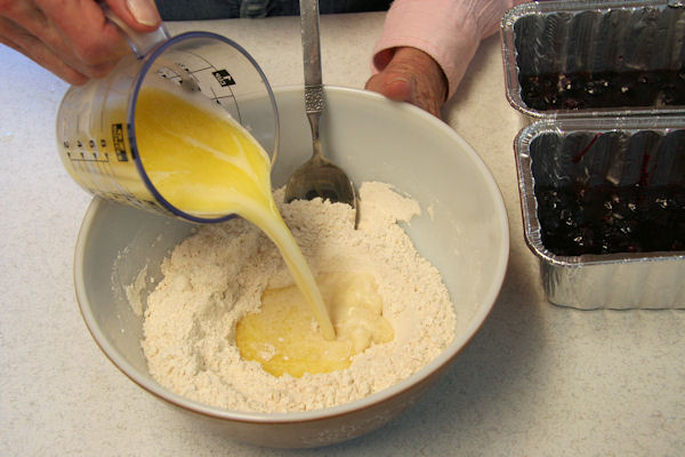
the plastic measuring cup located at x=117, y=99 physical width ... 11.1 centimeters.
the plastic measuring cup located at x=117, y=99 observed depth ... 42.5 centimeters.
